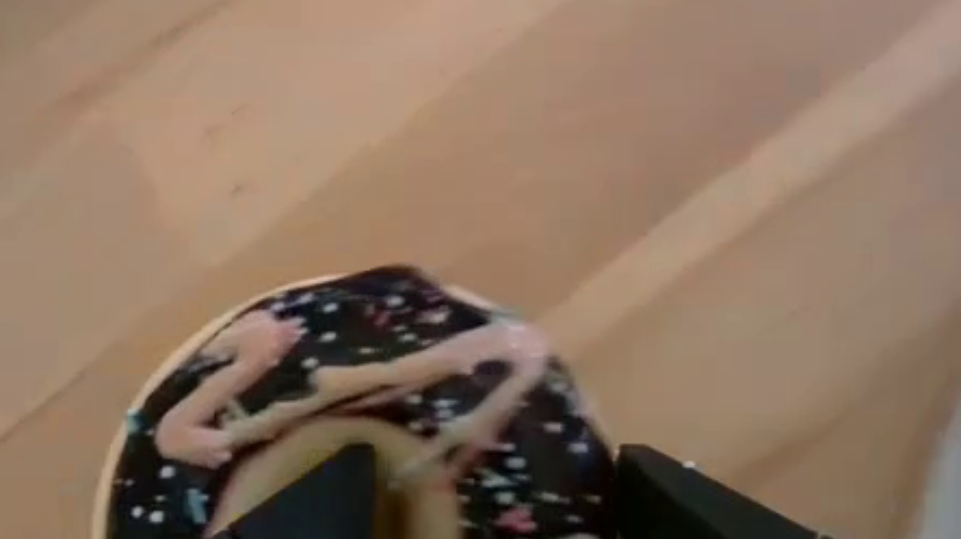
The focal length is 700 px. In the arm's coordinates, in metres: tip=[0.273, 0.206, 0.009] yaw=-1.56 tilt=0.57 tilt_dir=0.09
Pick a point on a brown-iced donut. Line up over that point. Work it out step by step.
Brown-iced donut: at (373, 358)
Where the gripper would land: (476, 477)
Gap right in the picture ≈ -0.015 m
Gap up in the picture ≈ 0.018 m
Picture right, in the arm's axes = (cos(yaw), sin(yaw)) = (cos(-1.56), sin(-1.56)) = (0.011, -1.000)
Picture up, in the arm's axes = (-sin(yaw), cos(yaw)) = (1.000, 0.011)
Move = gap right × picture right + gap up × picture up = -0.015 × (0.011, -1.000) + 0.018 × (1.000, 0.011) = (0.018, 0.015) m
New position = tip + move = (0.273, 0.206) + (0.018, 0.015) = (0.291, 0.221) m
Length of the move = √(0.018² + 0.015²) = 0.023 m
Lined up before moving (within 0.02 m)? 0.023 ≥ 0.02, so no
